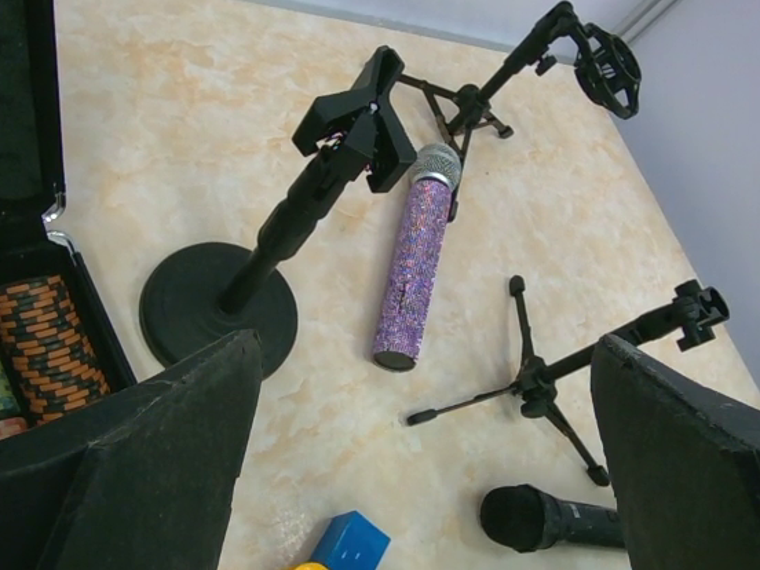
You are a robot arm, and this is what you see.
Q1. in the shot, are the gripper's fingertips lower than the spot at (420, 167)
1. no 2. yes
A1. 2. yes

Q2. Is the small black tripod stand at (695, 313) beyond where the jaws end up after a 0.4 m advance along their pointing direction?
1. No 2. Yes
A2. 1. No

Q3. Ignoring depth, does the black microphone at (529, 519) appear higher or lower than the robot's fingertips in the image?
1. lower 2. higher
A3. 1. lower

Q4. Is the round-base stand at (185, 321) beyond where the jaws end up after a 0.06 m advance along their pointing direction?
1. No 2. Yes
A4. 2. Yes

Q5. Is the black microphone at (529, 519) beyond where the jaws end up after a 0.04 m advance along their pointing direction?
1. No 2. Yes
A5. 2. Yes

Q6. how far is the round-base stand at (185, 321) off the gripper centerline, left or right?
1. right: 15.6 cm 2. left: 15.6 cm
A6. 2. left: 15.6 cm

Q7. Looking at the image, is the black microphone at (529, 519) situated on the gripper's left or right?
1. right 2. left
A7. 1. right

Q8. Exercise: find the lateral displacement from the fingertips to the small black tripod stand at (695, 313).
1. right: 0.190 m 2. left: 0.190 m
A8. 1. right: 0.190 m

